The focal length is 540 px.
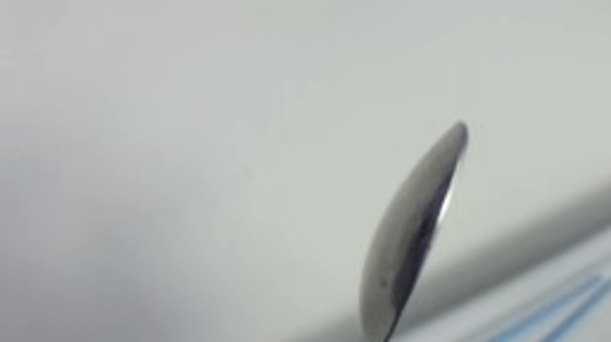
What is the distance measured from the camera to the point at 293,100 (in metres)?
0.276

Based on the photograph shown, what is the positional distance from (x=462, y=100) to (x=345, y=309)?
0.479ft

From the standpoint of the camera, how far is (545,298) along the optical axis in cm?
25.4

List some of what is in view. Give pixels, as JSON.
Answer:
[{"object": "spoon", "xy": [414, 231]}]

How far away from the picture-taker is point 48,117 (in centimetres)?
24.1

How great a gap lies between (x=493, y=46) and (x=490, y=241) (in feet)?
0.464

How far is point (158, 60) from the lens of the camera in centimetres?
27.0

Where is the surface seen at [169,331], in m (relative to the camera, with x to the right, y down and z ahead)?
(-0.057, 0.064, 0.210)

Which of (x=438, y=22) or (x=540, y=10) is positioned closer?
(x=438, y=22)

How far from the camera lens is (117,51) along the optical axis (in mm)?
267

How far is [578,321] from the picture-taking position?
0.829ft

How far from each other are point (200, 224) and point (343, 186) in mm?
71

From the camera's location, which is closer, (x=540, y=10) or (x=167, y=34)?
(x=167, y=34)

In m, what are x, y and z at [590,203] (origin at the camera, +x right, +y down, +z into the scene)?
(0.171, 0.016, 0.294)

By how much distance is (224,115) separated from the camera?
263mm

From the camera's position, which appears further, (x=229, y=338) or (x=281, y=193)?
(x=281, y=193)

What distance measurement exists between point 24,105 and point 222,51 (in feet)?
0.348

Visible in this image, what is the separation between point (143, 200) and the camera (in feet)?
0.767
